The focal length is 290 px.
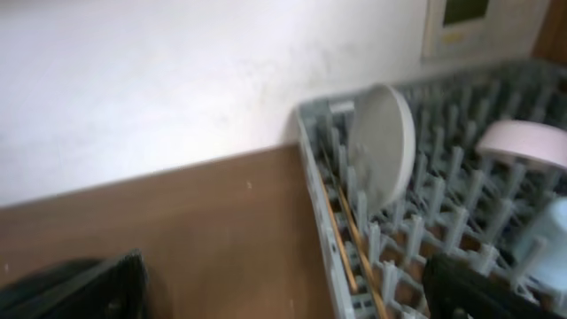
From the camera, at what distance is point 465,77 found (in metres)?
0.564

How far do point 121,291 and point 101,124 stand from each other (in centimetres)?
61.0

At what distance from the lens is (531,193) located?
427mm

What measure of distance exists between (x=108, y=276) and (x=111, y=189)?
677 mm

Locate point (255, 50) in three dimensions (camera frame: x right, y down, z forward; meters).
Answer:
(-0.047, -0.197, 0.527)

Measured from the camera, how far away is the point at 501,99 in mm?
556

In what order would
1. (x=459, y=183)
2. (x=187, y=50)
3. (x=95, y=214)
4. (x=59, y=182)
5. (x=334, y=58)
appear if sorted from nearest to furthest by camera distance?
(x=459, y=183)
(x=187, y=50)
(x=334, y=58)
(x=95, y=214)
(x=59, y=182)

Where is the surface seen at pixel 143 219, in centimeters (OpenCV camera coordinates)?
(-27.1, 11.9, 56.2)

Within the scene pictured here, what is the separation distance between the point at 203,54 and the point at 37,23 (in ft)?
0.865

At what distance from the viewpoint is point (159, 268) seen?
1.525 feet

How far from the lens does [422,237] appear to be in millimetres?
407

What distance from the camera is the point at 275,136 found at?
64.9 centimetres

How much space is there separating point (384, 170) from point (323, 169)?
156mm

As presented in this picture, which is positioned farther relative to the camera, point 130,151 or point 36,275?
point 130,151

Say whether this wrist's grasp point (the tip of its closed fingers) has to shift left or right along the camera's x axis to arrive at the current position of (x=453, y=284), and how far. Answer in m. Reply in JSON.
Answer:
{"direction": "right", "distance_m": 0.047}

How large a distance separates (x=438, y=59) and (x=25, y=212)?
3.134ft

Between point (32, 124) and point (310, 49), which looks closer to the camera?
point (310, 49)

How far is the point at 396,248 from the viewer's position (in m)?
0.400

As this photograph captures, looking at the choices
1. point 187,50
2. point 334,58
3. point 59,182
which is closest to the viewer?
point 187,50

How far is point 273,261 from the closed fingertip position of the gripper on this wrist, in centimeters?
36.4

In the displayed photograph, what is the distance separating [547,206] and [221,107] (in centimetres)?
52.5

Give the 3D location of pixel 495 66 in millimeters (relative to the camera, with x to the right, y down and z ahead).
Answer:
(424, -183, 562)

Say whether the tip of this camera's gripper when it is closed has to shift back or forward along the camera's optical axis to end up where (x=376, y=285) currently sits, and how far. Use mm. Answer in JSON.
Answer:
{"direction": "forward", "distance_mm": 275}

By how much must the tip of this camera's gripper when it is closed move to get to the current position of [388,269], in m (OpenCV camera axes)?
(0.113, 0.082, 0.206)

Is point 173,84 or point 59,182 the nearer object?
point 173,84

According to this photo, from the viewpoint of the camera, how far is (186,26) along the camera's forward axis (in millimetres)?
490

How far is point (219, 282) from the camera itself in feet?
1.404
